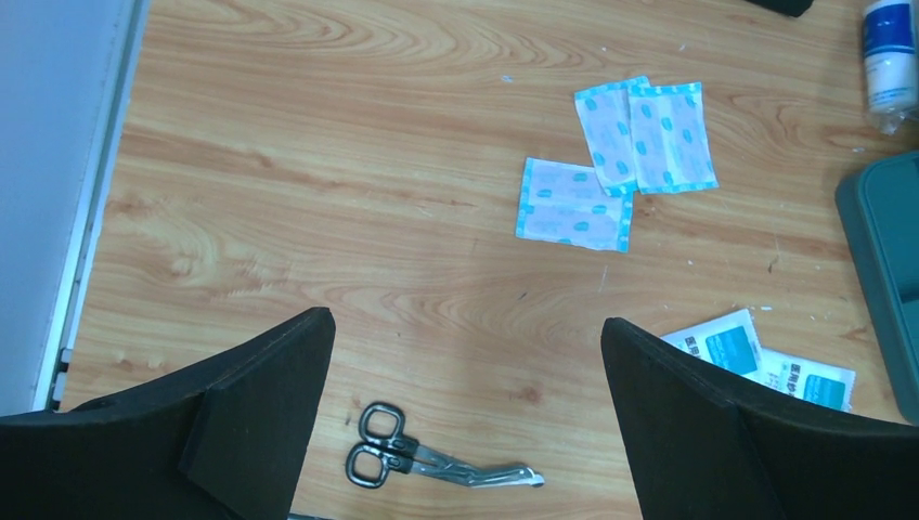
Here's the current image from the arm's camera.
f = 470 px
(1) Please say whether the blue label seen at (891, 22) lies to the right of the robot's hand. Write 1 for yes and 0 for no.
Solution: 1
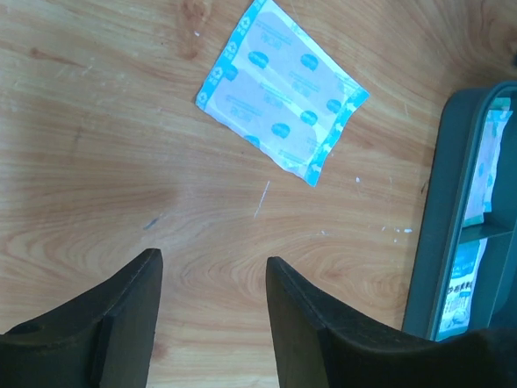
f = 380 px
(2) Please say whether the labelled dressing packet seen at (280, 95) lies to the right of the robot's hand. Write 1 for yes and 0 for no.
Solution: 1
